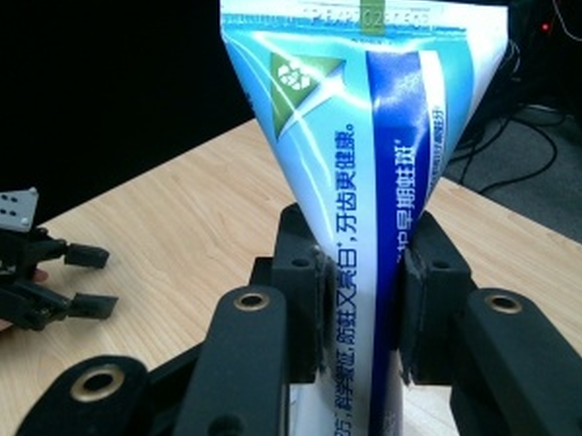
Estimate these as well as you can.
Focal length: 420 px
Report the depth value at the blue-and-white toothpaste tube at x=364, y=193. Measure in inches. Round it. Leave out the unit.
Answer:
3
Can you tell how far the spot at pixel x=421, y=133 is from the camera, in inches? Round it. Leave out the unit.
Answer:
3
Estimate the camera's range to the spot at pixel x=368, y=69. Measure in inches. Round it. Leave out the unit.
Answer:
3
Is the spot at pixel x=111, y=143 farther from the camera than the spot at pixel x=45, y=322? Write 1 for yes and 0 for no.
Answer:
1
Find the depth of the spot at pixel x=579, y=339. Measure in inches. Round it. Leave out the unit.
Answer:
13
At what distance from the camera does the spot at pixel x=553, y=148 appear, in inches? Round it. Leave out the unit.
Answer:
60
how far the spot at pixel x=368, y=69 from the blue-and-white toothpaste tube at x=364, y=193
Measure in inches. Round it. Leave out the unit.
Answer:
1
